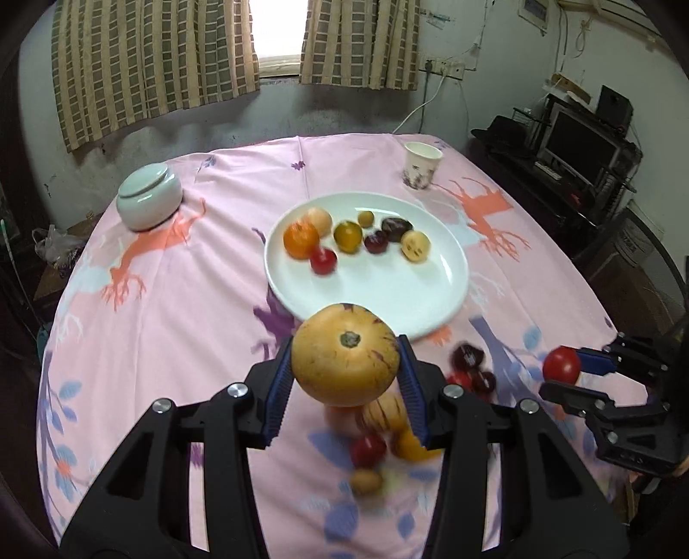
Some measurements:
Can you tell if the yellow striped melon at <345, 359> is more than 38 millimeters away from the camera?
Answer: Yes.
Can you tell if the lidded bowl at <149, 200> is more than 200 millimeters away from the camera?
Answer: Yes.
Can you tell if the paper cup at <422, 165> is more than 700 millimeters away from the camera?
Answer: No.
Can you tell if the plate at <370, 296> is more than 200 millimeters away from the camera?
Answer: Yes.
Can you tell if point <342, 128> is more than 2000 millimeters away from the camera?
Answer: No.
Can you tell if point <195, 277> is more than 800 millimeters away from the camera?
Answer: No.
